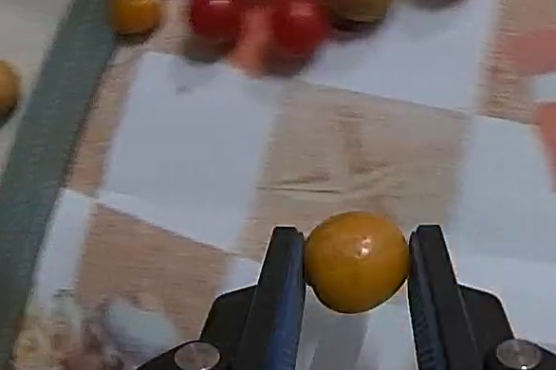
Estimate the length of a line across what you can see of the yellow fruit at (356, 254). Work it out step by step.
True size ≈ 2.1 cm
Edge pixels: (356, 212), (356, 312)
Apparent size = 312 - 212 = 100 px
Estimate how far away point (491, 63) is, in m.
0.183
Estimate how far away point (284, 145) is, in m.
0.196
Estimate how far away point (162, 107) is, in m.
0.214
